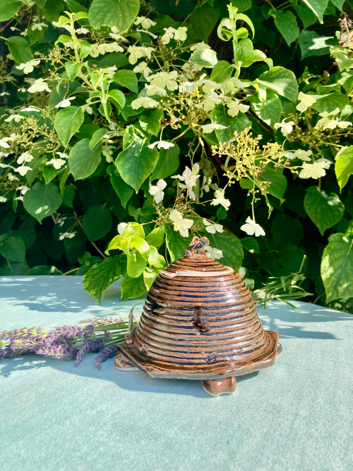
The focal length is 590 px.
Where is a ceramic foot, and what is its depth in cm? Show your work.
Pixel: (219, 386)
Edges: (203, 387), (235, 385)
Apparent span = √((235 - 203)² + (387 - 385)²) = 32 px
Physical span ≈ 2.9 cm
Distance from the camera = focal length × physical span / apparent span = 590 × 2.9 / 32 = 53.5 cm
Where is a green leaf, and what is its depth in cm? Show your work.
Pixel: (136, 159)
Edges: (133, 126), (135, 190)
Apparent span = √((135 - 133)² + (190 - 126)²) = 64 px
Physical span ≈ 8.4 cm
Distance from the camera = focal length × physical span / apparent span = 590 × 8.4 / 64 = 77.4 cm
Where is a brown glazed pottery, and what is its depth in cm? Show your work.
Pixel: (199, 326)
Edges: (141, 314), (281, 345)
Apparent span = √((281 - 141)² + (345 - 314)²) = 143 px
Physical span ≈ 13.5 cm
Distance from the camera = focal length × physical span / apparent span = 590 × 13.5 / 143 = 55.7 cm
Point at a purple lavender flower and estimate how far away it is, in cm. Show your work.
Pixel: (89, 348)
Edges: (74, 365), (103, 338)
Apparent span = √((103 - 74)² + (365 - 338)²) = 40 px
Physical span ≈ 4.2 cm
Distance from the camera = focal length × physical span / apparent span = 590 × 4.2 / 40 = 62.0 cm
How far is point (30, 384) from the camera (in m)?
0.562
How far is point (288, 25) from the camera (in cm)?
85.1
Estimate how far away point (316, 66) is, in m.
0.976
